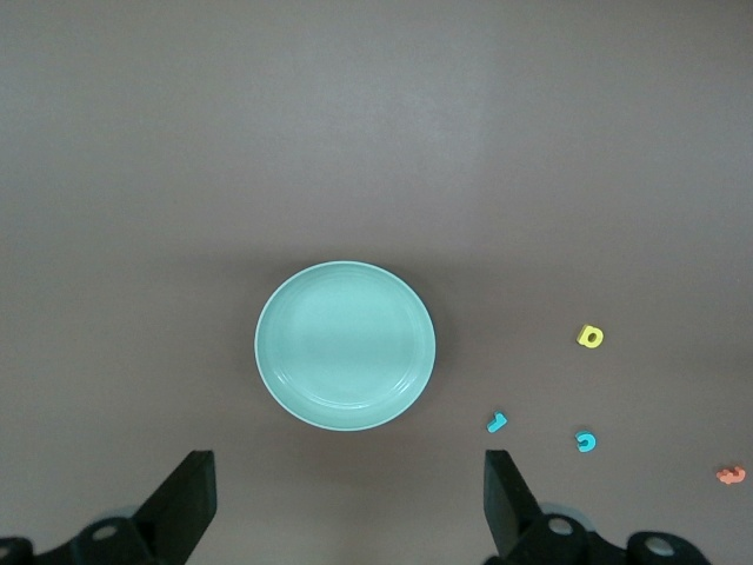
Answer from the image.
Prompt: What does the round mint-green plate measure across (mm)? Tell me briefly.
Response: About 196 mm across.

